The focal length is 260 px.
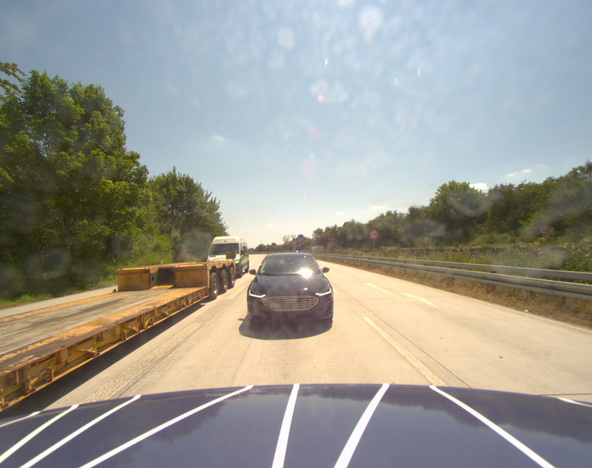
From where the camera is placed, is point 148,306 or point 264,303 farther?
point 148,306

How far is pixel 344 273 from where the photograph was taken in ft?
56.0

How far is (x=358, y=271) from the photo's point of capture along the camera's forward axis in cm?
1795

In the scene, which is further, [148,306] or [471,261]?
[471,261]

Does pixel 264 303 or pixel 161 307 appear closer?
pixel 264 303

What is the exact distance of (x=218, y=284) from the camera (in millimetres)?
9420

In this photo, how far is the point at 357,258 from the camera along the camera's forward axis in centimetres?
2494

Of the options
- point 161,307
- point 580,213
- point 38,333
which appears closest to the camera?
point 38,333

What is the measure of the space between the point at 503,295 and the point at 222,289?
8796 mm

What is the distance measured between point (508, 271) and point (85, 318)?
10.9 metres

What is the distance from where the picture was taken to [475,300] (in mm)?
7494

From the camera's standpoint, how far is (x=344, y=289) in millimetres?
10614

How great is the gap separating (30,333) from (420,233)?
47.3 meters

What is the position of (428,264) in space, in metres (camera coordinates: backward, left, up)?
(-11.46, -5.76, -1.36)

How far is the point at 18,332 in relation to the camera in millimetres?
4133

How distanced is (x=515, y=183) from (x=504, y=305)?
93.5 ft

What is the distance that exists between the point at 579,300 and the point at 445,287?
417cm

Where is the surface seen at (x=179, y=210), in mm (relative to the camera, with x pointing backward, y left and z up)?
(-39719, 17357, 3369)

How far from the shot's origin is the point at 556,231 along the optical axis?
73.9 feet

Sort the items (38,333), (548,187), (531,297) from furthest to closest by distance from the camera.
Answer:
(548,187)
(531,297)
(38,333)

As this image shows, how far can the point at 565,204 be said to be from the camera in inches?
912

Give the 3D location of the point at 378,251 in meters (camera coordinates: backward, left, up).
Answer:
(-22.21, -6.98, -1.56)

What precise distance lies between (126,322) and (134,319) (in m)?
0.16
